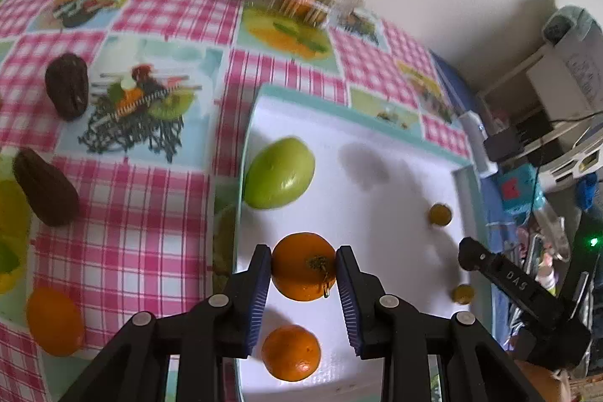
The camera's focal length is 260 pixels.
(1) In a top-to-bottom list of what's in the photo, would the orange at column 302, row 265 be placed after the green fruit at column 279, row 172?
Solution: yes
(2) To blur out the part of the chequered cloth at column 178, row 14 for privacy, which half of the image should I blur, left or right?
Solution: left
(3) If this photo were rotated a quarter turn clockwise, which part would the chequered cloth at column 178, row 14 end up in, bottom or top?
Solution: top
